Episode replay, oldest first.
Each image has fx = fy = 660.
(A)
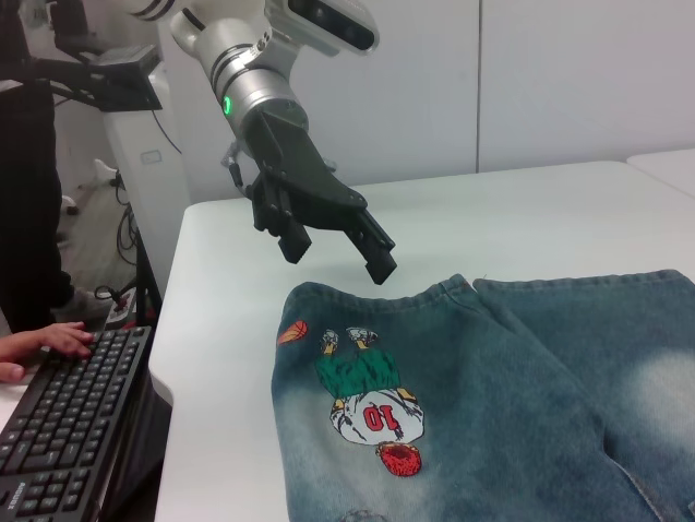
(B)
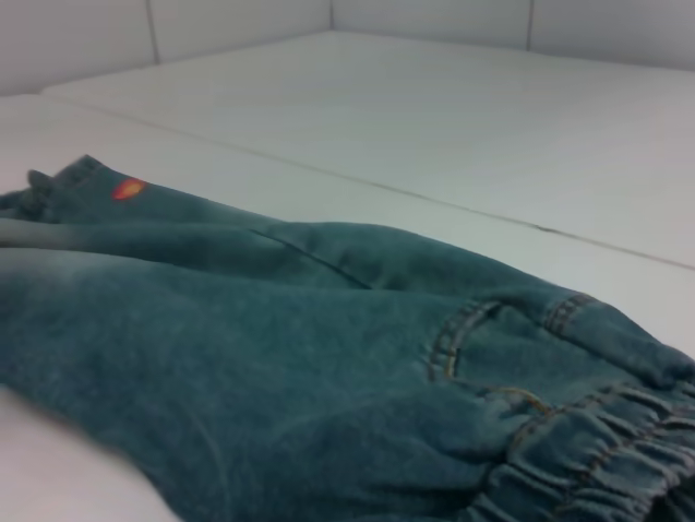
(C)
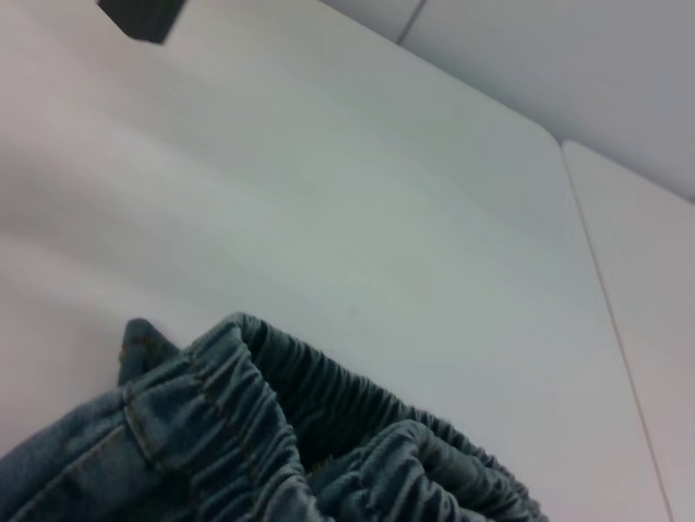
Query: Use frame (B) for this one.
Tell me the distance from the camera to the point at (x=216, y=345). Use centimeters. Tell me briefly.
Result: Approximately 28.0cm.
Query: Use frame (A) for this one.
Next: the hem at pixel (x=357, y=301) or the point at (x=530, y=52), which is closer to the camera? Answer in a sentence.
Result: It's the hem at pixel (x=357, y=301).
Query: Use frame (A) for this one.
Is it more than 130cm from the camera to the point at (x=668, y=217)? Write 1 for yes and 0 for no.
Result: 0
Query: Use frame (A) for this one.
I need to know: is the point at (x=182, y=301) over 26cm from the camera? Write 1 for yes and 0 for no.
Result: 1
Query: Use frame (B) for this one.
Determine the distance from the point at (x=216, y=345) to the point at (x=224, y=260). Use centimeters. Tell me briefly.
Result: About 8.5cm, straight-line.
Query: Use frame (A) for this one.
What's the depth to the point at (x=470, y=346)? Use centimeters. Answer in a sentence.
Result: Its depth is about 50.0cm.
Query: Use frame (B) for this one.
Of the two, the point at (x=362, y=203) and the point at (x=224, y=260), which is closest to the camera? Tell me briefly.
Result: The point at (x=224, y=260), I think.
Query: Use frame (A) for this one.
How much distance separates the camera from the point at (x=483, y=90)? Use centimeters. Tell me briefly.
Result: Roughly 83.3cm from the viewpoint.
